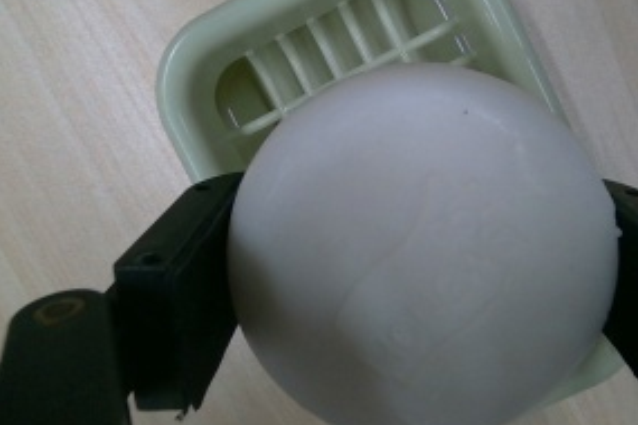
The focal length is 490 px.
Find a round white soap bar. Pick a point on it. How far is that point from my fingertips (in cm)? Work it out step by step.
Where the fingertips would meet: at (400, 195), depth ≈ 11.2 cm
Round white soap bar: at (424, 242), depth ≈ 7.1 cm
Forward = object depth - fingertip depth = 7.1 - 11.2 = -4.1 cm
Right of the fingertips ≈ 0.0 cm
Down from the fingertips ≈ 0.4 cm
Straight-line distance = sqrt(forward^2 + right^2 + down^2) = sqrt((-4.1)^2 + 0.0^2 + 0.4^2) = 4.1 cm
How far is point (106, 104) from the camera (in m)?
0.148
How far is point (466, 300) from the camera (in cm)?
7.1
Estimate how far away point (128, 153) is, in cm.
15.0
